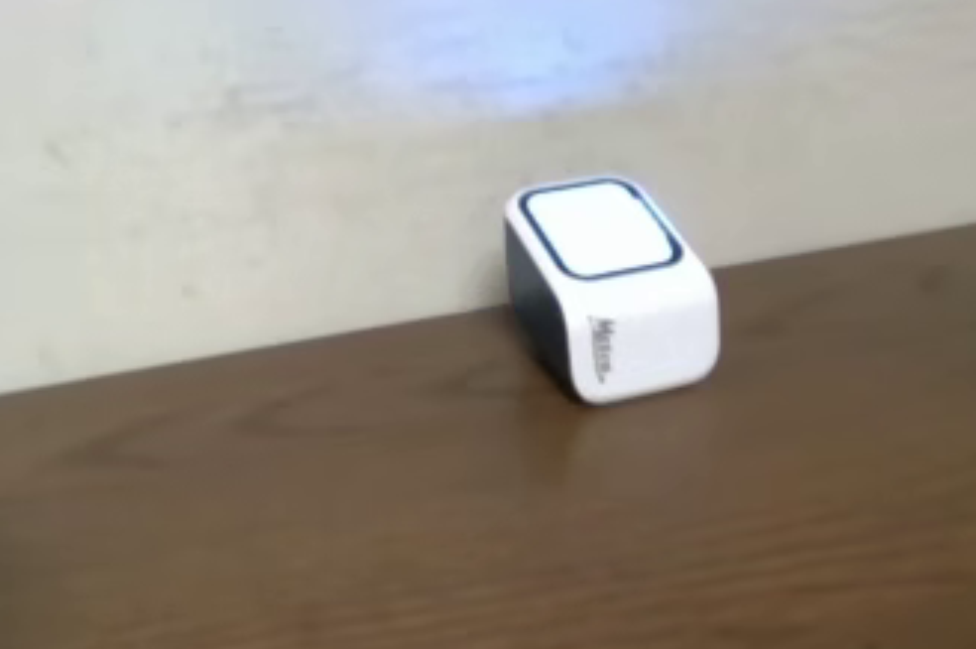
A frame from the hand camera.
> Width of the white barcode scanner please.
~10.5 cm
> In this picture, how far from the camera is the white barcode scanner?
~49.7 cm
